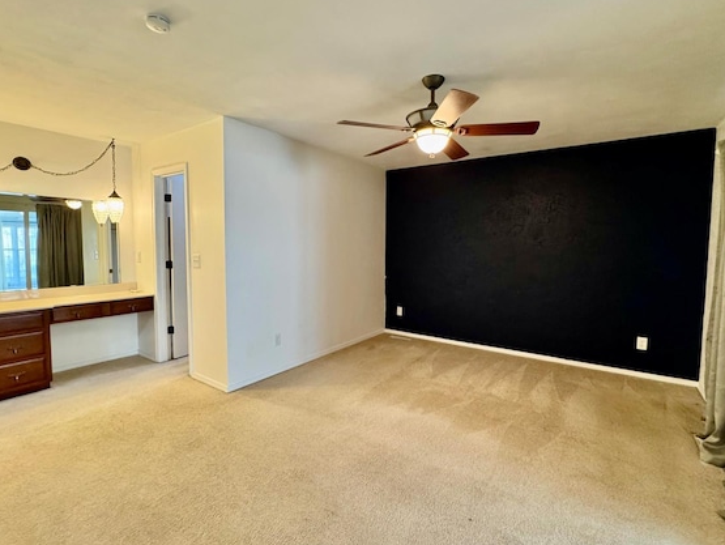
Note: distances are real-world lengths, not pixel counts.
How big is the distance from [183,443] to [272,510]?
3.24 feet

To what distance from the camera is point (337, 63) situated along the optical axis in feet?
7.10

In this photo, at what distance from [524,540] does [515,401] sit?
1567 mm

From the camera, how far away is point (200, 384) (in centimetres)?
357

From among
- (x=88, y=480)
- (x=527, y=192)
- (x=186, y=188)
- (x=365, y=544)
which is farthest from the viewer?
(x=527, y=192)

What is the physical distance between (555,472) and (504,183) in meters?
3.27

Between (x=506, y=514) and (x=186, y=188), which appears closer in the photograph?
(x=506, y=514)

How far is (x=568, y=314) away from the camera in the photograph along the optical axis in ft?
13.5

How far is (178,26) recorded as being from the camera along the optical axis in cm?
182

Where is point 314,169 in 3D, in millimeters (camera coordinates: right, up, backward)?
(-553, 1196, -4123)

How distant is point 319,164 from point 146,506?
343cm

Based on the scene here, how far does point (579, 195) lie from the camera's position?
3.98 metres

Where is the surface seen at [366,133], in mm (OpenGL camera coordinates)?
(43, 1387, -3547)

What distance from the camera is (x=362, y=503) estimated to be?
1983mm

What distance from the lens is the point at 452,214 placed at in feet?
15.9

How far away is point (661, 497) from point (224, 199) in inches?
147

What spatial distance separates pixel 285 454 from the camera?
243 centimetres

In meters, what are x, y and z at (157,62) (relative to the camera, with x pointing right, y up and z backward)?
(-1.26, 1.29, -2.20)

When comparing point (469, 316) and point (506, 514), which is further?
point (469, 316)

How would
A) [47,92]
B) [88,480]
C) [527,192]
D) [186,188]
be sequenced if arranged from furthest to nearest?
1. [527,192]
2. [186,188]
3. [47,92]
4. [88,480]

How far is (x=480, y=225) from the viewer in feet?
15.2

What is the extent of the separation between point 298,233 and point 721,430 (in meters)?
3.77

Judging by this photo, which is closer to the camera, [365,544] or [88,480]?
[365,544]
